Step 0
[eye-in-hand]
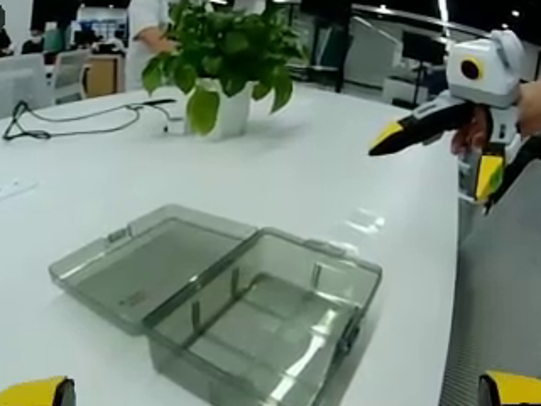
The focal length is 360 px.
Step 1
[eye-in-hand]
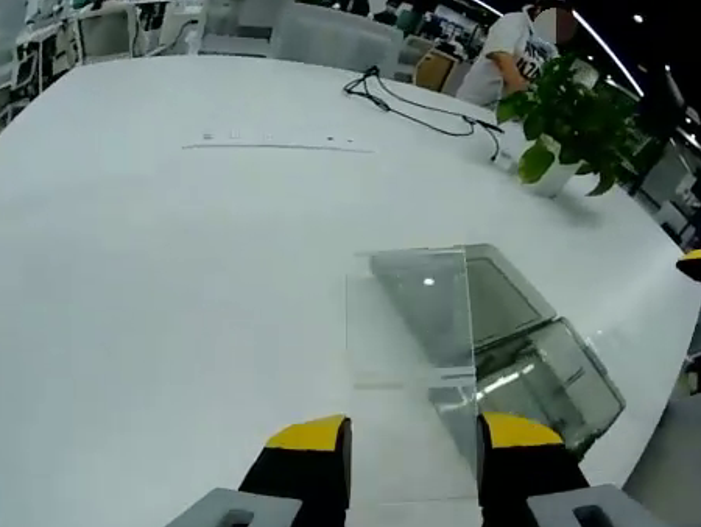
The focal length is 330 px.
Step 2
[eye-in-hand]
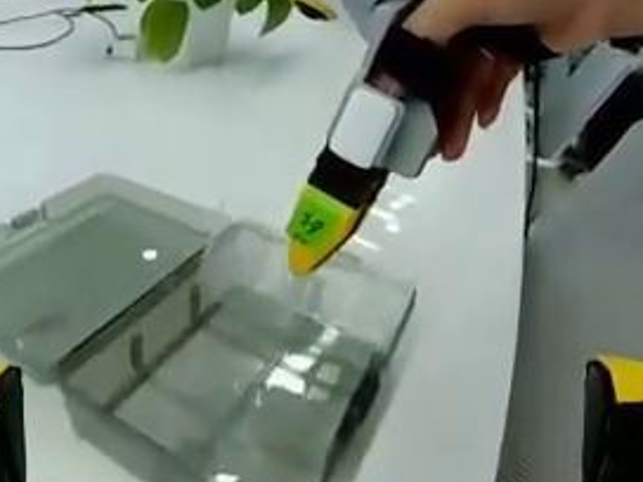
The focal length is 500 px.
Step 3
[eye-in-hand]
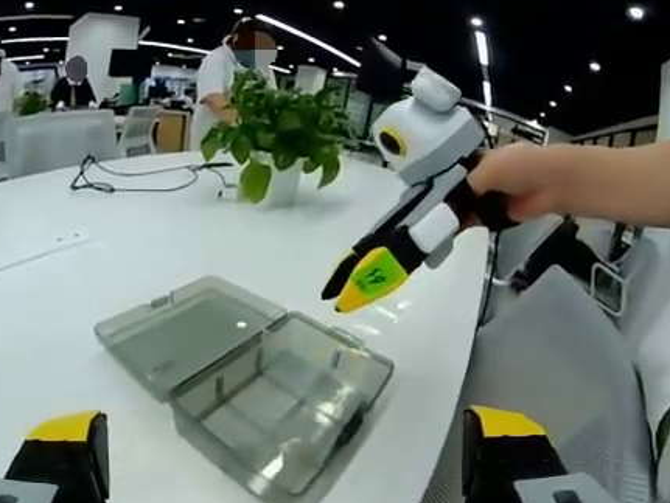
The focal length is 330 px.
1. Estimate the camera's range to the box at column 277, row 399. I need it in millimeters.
263 millimeters
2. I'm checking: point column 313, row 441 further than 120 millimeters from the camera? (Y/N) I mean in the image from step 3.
Y
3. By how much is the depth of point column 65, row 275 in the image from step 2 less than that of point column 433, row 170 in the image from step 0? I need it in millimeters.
502 millimeters
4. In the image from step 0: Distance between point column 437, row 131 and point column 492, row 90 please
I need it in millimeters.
85 millimeters
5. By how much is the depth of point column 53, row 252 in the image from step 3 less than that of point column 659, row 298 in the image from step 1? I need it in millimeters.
136 millimeters
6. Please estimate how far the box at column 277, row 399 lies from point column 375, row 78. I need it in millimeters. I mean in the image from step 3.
1948 millimeters
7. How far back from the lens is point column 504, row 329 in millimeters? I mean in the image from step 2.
333 millimeters
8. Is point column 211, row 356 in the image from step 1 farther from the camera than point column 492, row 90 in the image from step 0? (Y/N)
N
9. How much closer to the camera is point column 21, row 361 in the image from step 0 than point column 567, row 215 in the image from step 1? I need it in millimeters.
413 millimeters
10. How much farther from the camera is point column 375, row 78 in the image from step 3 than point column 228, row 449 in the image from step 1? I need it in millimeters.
1615 millimeters
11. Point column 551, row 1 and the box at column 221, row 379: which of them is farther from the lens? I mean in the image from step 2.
the box at column 221, row 379
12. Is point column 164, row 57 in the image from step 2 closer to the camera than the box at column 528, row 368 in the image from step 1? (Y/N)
N
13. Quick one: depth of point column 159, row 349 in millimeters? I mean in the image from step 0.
199 millimeters
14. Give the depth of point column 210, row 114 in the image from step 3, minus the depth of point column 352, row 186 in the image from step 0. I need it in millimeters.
863 millimeters
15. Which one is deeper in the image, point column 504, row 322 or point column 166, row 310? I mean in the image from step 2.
point column 504, row 322
